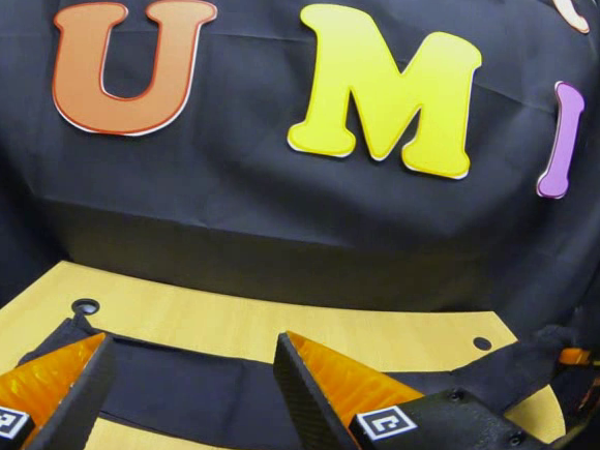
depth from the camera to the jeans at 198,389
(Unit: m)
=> About 0.397 meters
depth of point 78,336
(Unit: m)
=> About 0.413 meters
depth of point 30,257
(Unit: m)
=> About 0.594 meters
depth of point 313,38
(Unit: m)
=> About 0.476 meters
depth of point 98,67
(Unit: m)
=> About 0.447 meters
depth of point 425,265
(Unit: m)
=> About 0.651 meters
